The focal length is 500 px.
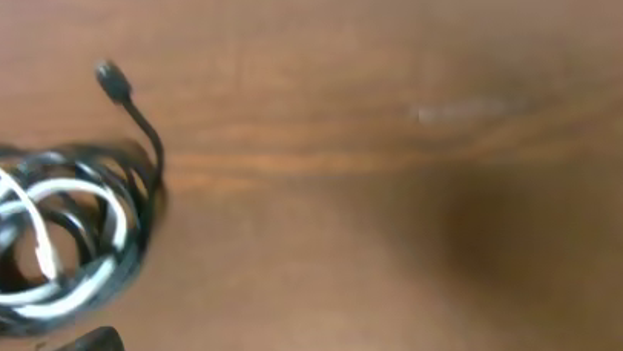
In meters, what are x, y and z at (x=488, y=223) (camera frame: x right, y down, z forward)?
(0.112, 0.030, 0.304)

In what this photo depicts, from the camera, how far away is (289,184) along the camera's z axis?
1.131 ft

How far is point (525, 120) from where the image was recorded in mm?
328

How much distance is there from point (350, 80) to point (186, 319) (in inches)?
7.88

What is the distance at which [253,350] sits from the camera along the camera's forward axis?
0.995 ft

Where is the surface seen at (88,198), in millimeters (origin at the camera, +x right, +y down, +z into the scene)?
(-157, 17, 371)

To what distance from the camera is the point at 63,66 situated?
43.3cm

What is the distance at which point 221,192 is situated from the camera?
0.353 meters

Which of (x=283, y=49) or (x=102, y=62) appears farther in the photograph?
(x=102, y=62)

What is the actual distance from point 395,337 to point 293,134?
15.7 centimetres

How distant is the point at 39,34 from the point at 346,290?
1.145 ft

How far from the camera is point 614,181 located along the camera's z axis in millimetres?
298

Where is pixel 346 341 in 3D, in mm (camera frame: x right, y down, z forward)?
(21, 99, 294)

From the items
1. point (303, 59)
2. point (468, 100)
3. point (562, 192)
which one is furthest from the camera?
point (303, 59)

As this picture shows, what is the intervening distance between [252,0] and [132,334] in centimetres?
27.3

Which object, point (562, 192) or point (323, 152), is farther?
point (323, 152)

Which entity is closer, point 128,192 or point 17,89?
point 128,192

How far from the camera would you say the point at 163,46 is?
1.380 feet

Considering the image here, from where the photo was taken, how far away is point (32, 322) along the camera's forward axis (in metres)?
0.326

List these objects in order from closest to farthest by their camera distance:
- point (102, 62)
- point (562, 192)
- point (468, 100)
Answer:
point (562, 192) < point (468, 100) < point (102, 62)

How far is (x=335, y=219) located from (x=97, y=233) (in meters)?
0.159

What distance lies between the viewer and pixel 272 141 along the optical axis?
36.2cm

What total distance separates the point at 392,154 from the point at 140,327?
198mm
